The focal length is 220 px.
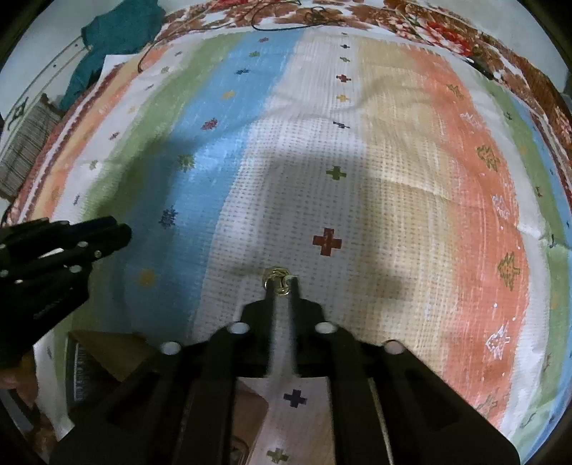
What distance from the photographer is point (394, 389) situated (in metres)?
0.05

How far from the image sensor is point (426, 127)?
0.18 metres

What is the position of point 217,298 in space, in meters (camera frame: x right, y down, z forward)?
(-0.050, 0.047, 0.150)

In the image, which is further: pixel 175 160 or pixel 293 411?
pixel 175 160

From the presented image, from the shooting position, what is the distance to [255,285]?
0.15 metres

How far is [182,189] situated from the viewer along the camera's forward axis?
185 millimetres

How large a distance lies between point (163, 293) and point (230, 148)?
0.465 feet

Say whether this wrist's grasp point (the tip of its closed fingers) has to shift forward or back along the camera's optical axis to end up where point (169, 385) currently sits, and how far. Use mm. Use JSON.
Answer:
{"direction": "back", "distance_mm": 82}

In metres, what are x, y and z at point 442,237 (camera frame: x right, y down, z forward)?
(0.125, 0.003, 0.144)

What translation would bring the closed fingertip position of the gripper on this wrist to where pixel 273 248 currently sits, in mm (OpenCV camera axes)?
(-10, -26, 27)

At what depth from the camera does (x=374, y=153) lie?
17.2 centimetres

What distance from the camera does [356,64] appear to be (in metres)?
0.24

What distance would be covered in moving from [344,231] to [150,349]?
0.606ft

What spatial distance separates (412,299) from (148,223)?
0.756 feet

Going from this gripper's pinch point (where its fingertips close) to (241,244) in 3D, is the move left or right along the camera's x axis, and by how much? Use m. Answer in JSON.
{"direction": "left", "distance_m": 0.034}

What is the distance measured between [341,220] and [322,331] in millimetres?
97

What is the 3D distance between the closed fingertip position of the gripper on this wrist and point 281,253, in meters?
0.03

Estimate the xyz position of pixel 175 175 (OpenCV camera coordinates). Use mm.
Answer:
(-108, -57, 192)

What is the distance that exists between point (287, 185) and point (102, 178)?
245mm

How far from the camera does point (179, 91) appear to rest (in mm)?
251

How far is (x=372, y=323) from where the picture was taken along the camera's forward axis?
0.13m

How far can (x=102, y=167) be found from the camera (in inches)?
8.47

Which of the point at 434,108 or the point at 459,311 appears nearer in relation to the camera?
the point at 459,311

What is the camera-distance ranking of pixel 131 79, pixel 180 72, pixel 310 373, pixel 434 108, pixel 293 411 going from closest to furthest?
pixel 310 373 < pixel 293 411 < pixel 434 108 < pixel 180 72 < pixel 131 79

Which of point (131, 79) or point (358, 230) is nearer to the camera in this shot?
point (358, 230)

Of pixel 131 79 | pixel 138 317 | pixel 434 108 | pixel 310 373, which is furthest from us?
pixel 131 79

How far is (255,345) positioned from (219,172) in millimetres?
156
